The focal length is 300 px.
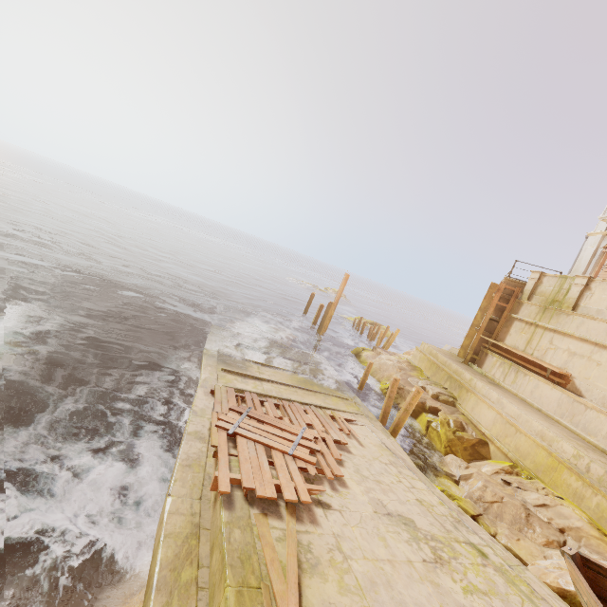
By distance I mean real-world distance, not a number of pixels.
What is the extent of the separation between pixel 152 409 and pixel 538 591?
32.3 ft

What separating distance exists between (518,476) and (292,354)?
36.1ft

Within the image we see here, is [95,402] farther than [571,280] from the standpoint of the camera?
No

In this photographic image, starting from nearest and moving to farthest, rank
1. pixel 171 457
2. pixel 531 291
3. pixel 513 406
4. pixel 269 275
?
pixel 171 457, pixel 513 406, pixel 531 291, pixel 269 275

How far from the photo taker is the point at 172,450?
797 centimetres

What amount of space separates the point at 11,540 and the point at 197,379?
6401 millimetres

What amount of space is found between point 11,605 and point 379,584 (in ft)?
16.6

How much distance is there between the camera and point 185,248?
51.0m

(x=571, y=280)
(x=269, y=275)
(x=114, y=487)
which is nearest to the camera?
(x=114, y=487)

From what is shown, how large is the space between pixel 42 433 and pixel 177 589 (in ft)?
17.7

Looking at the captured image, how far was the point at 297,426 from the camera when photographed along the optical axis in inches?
339

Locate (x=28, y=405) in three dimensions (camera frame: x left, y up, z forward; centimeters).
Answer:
(705, -262, 779)

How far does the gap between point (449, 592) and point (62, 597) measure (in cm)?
576

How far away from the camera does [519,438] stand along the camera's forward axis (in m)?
10.5

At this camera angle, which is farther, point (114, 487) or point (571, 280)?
point (571, 280)

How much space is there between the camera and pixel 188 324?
59.2 feet

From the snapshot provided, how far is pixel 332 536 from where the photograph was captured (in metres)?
5.18

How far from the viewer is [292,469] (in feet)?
21.1

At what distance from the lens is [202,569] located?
4504mm

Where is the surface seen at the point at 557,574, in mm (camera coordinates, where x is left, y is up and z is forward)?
(-4927, -5259, 5895)

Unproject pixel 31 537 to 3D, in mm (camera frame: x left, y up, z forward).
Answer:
(4630, -3984, 5172)

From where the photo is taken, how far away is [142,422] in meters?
8.71

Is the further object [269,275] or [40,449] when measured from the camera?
[269,275]
